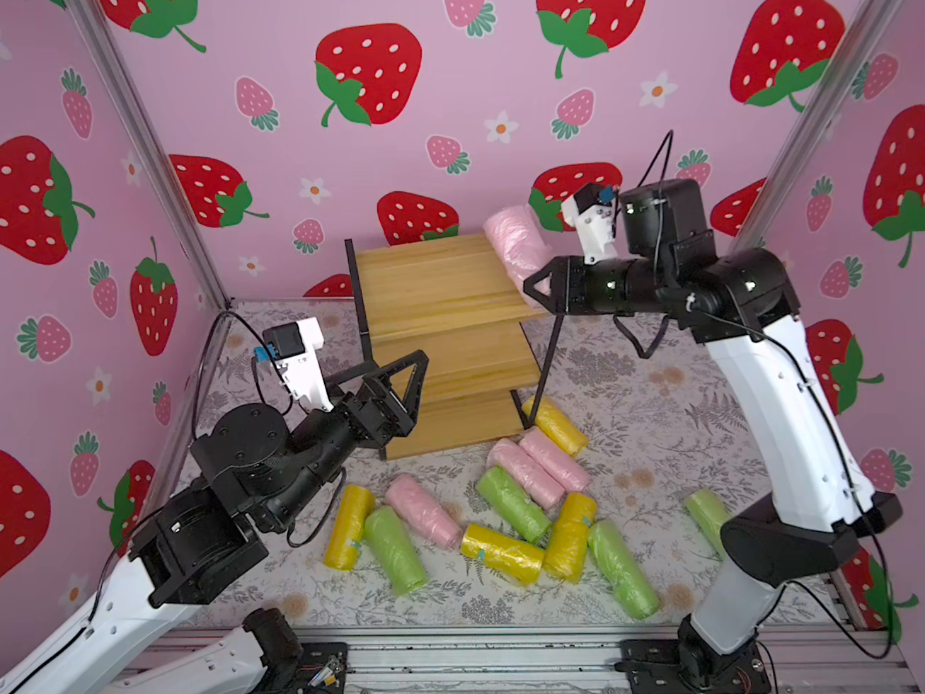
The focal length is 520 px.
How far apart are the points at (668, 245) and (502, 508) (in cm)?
55.7
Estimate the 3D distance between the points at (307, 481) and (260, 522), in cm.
5.5
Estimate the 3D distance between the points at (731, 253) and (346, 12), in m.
0.924
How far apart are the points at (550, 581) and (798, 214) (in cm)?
82.4
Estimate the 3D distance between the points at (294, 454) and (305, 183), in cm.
75.9
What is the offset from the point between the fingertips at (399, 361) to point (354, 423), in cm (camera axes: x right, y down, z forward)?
-3.5, 5.6, -8.3
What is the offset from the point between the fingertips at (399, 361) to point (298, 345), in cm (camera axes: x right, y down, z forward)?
-8.8, -1.7, -8.2
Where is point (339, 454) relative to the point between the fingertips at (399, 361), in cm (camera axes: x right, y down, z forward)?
-5.0, 8.6, -8.1
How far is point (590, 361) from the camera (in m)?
1.123
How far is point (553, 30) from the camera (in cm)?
82.7
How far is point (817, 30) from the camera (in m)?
0.828
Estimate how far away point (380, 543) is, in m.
0.832
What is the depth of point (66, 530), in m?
0.720
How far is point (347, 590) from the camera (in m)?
0.829
